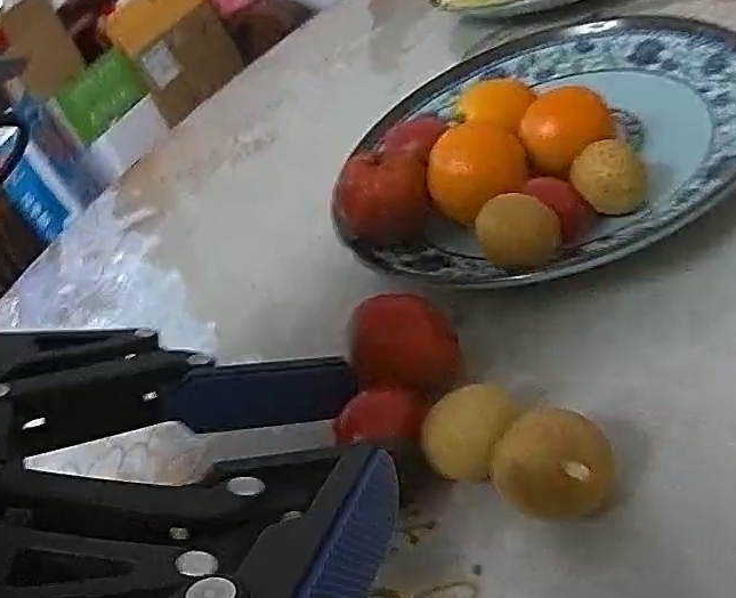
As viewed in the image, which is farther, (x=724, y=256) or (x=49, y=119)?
(x=49, y=119)

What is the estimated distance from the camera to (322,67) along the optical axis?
48.0 centimetres

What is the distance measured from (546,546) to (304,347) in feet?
0.406

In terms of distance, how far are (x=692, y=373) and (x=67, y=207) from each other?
1.609 metres

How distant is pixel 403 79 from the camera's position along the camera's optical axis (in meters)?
0.395

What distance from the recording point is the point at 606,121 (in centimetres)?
22.2

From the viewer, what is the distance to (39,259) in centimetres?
47.6

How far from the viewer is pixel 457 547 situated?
16.6cm

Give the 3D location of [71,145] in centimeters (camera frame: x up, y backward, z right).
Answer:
(36.1, -163.3, -76.8)

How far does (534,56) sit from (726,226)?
15.2 centimetres

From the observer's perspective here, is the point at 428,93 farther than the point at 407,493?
Yes

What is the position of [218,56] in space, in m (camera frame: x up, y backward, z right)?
(0.645, -1.837, -0.441)

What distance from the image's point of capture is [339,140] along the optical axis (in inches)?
14.55

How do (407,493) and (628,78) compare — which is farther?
(628,78)

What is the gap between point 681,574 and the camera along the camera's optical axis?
13.2 cm

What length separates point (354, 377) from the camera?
0.204 meters

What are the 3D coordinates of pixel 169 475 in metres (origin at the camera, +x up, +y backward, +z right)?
(-0.061, -0.238, -0.073)

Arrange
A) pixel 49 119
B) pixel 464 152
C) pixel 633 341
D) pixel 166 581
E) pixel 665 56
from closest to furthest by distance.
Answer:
pixel 166 581 < pixel 633 341 < pixel 464 152 < pixel 665 56 < pixel 49 119

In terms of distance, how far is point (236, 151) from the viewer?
42.8 cm

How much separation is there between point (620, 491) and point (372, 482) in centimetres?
7.2

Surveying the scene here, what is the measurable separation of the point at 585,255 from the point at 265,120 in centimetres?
30.8

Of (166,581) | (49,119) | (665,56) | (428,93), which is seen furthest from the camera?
(49,119)

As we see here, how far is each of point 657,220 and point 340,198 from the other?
0.352 ft
